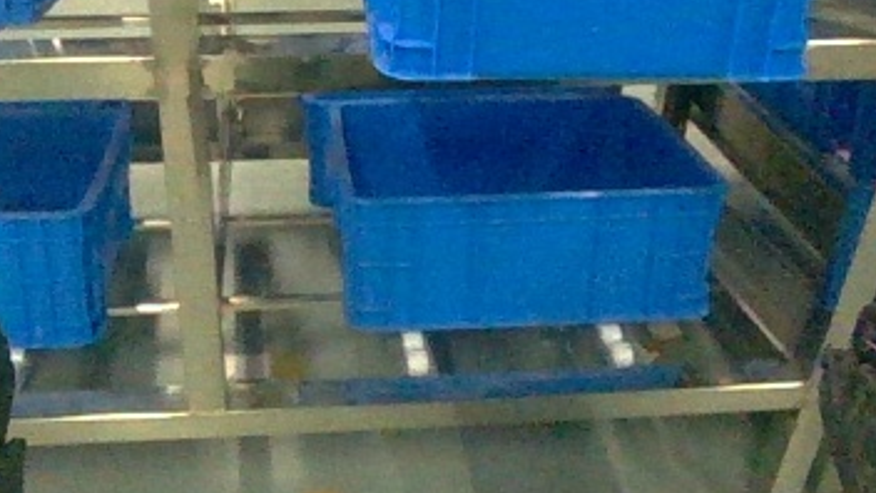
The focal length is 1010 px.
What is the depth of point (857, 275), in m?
0.988
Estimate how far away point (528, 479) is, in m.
1.275
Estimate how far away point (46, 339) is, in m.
1.093
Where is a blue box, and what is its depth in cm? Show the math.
Location: (496, 210)
Endpoints: (337, 211), (720, 211)
Apparent size = 720 - 337 = 383 px
Physical size ~ 41.8 cm
Depth = focal length * physical size / apparent size = 1010 * 41.8 / 383 = 110.2 cm
